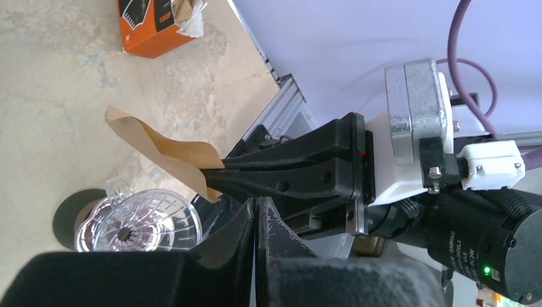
Of pixel (503, 15) and pixel (305, 16), which sits deeper in the scene?
=> Pixel (305, 16)
Of pixel (46, 246) and pixel (379, 18), which sits deeper in the scene?
=> Pixel (379, 18)
Of pixel (520, 89) and pixel (429, 70), which sits deeper in the scene?
=> Pixel (520, 89)
